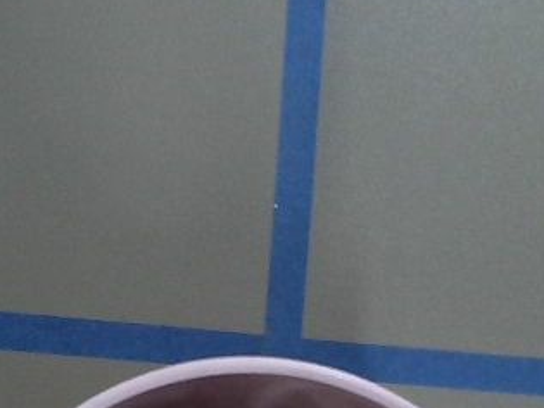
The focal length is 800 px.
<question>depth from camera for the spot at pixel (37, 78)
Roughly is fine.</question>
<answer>21 cm.</answer>
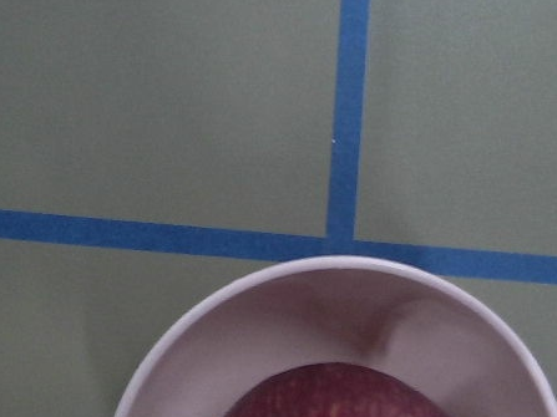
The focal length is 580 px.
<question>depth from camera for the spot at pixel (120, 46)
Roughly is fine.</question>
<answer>20 cm.</answer>
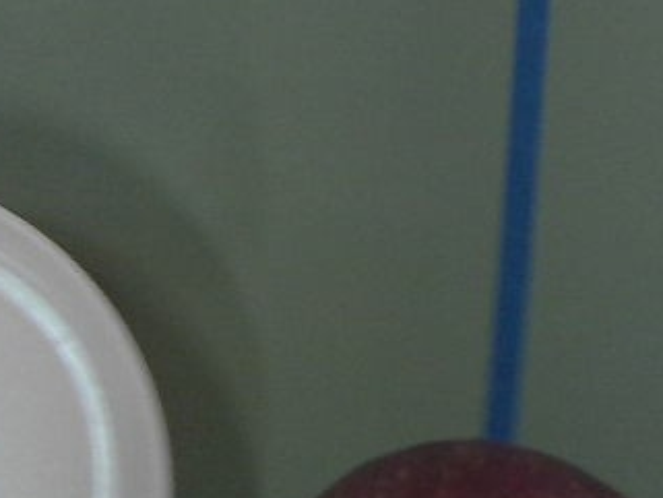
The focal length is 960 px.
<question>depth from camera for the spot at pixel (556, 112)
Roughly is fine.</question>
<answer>28 cm.</answer>
